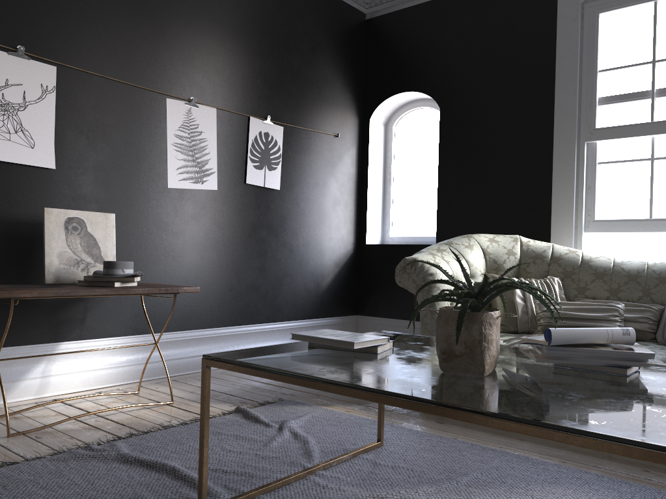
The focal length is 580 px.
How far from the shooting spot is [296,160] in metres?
5.36

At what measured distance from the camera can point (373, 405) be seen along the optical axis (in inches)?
141

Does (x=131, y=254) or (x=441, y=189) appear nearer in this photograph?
(x=131, y=254)

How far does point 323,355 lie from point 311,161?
372cm

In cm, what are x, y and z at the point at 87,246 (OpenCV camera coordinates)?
(-149, -2, 349)

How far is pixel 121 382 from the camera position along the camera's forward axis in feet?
13.0

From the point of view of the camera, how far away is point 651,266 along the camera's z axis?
12.6ft

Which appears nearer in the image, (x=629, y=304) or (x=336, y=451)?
(x=336, y=451)

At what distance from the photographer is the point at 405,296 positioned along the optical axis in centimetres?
574

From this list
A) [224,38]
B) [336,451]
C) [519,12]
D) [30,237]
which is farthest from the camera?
[519,12]

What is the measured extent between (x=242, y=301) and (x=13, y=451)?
243cm

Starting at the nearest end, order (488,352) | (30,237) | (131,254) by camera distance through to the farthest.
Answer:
(488,352) < (30,237) < (131,254)

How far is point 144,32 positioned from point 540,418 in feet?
12.7

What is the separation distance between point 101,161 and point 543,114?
11.6 ft

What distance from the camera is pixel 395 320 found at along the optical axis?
579cm

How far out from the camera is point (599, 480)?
2.41 metres

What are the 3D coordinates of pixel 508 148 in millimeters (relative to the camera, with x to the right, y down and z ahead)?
(1548, -891, 5119)

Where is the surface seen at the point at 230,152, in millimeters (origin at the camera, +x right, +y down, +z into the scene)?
(-839, -795, 4753)

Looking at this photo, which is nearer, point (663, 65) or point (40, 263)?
point (40, 263)

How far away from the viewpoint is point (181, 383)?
160 inches

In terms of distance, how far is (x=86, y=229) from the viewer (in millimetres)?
3496

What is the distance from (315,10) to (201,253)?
266 centimetres

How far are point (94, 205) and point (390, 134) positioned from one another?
342 cm
